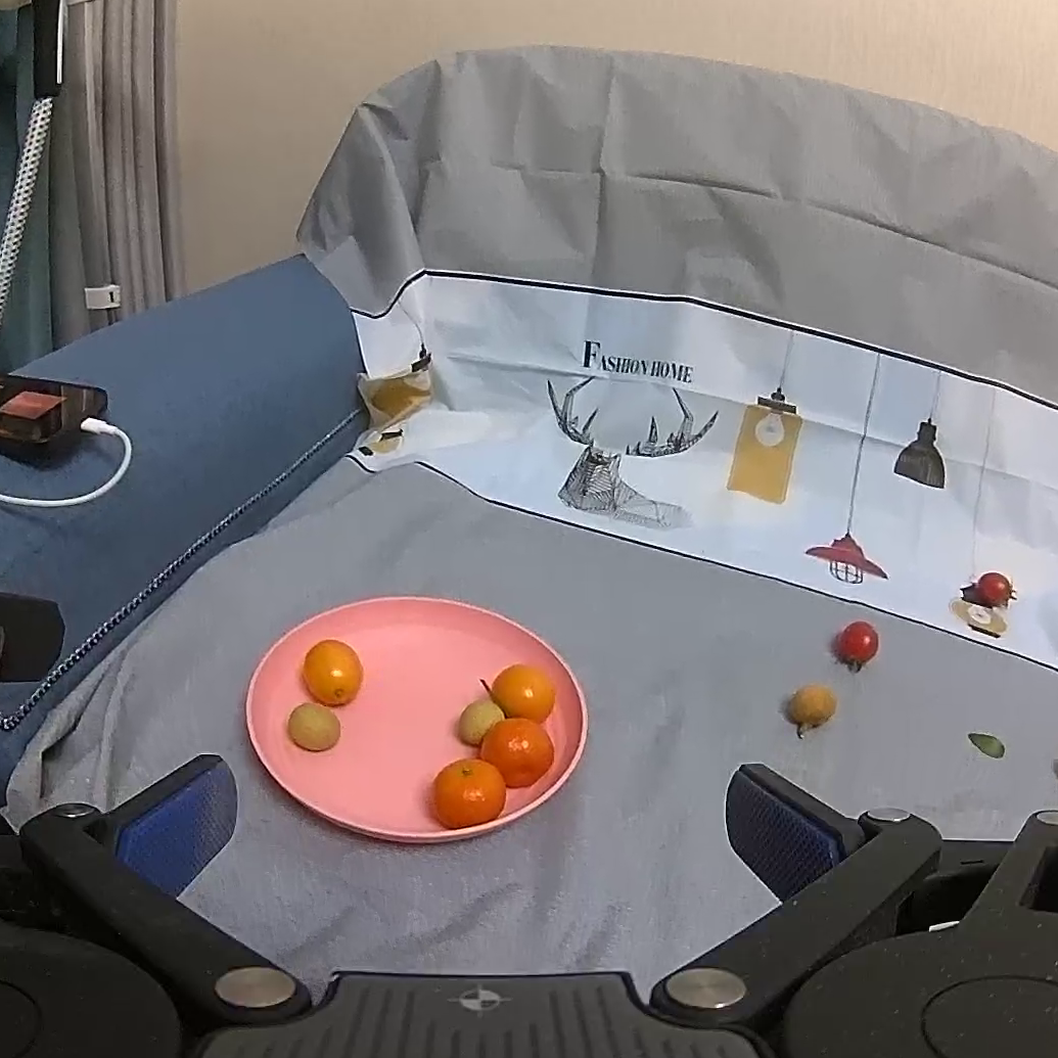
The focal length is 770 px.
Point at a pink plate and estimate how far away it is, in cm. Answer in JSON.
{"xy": [424, 651], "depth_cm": 50.5}
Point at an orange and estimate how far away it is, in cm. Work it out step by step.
Position in the image: (469, 789)
Edges: (434, 795), (505, 791)
Size in pixels = √((505 - 434)² + (795 - 791)²) = 71 px
Physical size ≈ 3.7 cm
Distance from the camera = focal length × physical size / size in pixels = 770 × 3.7 / 71 = 40.1 cm
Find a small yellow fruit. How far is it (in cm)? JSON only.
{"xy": [810, 706], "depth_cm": 47.4}
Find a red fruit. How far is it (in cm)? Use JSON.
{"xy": [856, 642], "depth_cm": 52.8}
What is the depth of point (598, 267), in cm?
73.0
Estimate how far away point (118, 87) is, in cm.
81.4
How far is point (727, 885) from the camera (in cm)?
37.5
